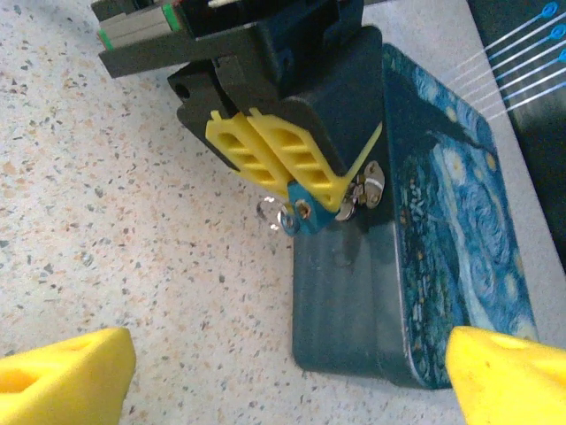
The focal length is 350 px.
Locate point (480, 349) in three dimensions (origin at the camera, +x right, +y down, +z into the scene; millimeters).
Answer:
(45, 30, 78)

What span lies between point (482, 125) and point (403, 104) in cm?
9.7

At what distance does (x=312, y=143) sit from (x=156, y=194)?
9.5cm

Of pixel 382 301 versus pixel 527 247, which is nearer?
pixel 382 301

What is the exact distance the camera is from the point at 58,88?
0.514ft

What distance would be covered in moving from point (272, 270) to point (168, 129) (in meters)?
0.095

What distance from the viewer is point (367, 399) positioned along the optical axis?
0.693ft

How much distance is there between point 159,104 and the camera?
7.25 inches

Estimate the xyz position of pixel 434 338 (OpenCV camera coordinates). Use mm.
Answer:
(62, 51, 142)

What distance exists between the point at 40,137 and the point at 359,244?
148 mm

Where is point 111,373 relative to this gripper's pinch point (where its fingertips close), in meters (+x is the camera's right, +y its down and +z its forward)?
(-0.044, 0.004, -0.009)

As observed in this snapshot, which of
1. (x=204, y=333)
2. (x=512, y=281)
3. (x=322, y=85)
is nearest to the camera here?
(x=322, y=85)

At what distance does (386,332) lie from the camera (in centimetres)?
13.8

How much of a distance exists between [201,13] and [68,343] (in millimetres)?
89

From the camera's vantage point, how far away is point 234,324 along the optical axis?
0.175 meters

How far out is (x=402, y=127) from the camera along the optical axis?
17.4 centimetres

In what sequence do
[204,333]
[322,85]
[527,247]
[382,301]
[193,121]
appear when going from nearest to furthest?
[322,85]
[193,121]
[382,301]
[204,333]
[527,247]

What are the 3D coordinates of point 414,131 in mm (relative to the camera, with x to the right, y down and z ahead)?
(68, -44, 180)

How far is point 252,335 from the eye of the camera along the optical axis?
0.179 meters

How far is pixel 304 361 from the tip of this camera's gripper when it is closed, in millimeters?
95

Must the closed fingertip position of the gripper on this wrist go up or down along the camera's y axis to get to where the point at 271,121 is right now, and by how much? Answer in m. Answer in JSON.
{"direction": "up", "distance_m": 0.063}

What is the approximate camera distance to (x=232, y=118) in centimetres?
11.3

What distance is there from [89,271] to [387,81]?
16.6cm

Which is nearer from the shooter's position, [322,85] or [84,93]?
[322,85]

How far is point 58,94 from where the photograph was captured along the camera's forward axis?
15.6cm

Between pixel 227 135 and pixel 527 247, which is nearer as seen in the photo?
pixel 227 135

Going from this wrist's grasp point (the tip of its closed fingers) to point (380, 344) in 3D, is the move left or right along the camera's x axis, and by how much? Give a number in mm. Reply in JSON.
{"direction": "right", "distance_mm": 37}
